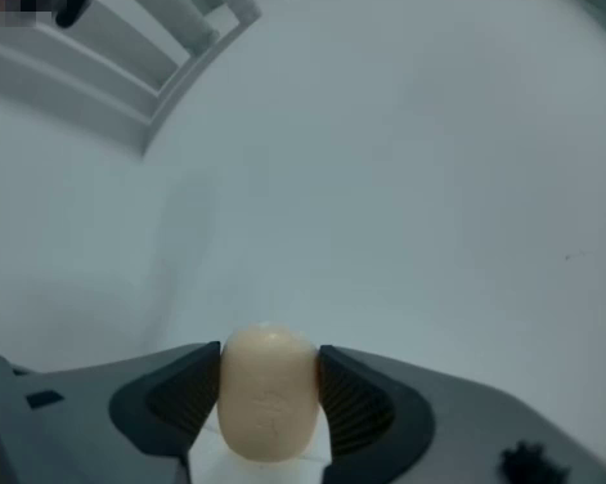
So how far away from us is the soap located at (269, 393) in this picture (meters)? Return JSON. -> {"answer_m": 0.077}
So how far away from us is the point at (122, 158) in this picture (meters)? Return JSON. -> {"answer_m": 0.456}
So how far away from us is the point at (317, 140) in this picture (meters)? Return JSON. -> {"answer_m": 0.332}
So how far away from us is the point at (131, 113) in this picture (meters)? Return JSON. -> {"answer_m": 0.482}
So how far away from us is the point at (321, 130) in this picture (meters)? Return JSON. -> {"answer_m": 0.333}
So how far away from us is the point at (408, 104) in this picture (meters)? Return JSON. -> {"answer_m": 0.293}
